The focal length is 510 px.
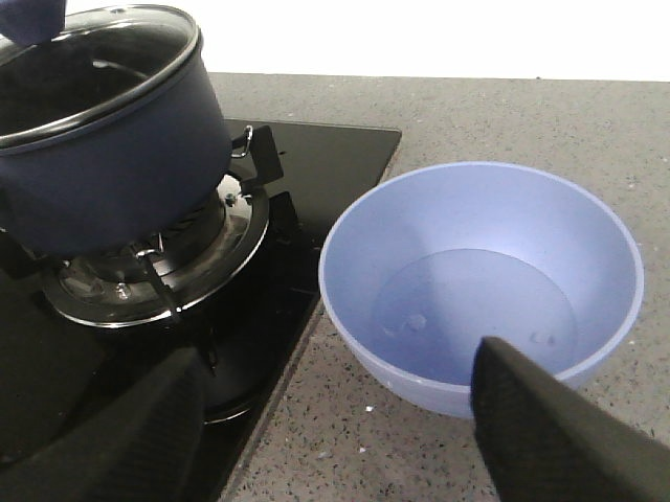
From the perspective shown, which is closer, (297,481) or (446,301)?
(297,481)

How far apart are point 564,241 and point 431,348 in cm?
9.3

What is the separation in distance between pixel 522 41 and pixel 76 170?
1.324 ft

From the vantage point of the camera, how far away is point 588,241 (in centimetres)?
26.1

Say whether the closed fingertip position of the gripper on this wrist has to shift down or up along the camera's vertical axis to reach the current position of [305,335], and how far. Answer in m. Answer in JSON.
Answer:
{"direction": "down", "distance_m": 0.027}

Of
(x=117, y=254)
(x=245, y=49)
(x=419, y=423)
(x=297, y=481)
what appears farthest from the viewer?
(x=245, y=49)

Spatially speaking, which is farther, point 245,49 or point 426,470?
point 245,49

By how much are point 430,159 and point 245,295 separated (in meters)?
0.191

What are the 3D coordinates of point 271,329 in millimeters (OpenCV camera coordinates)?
(-43, 57, 324)

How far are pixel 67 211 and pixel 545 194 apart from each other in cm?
26.5

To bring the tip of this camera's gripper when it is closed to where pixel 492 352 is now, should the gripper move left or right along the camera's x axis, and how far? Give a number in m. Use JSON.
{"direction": "right", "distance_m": 0.030}

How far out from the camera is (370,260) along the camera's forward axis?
30.1 cm

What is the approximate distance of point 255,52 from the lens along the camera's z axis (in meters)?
0.600

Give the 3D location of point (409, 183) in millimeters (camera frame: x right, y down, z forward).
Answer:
(42, -33, 301)

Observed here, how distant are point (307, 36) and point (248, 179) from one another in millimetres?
238

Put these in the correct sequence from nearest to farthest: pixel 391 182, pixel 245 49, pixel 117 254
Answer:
pixel 391 182, pixel 117 254, pixel 245 49

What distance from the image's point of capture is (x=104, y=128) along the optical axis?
0.860 feet

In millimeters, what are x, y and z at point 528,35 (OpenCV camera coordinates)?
(174, -190, 477)

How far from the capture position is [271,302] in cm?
33.9

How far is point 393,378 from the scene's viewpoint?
0.211m

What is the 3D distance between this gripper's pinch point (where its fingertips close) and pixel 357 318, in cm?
16.4

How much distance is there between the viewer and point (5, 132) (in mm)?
253

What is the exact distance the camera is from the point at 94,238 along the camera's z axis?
0.992 ft

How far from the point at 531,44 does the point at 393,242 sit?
11.40 inches

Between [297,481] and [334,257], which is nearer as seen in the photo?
[297,481]

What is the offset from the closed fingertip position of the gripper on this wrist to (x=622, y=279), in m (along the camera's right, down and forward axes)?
(0.126, -0.014, 0.114)

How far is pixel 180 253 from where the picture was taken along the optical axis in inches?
13.79
